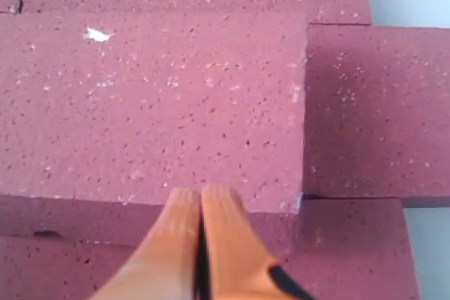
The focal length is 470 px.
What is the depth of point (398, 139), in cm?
30.7
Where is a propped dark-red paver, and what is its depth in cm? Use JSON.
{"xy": [55, 122], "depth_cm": 22.9}
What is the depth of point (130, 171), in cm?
20.7
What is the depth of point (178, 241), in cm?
8.8
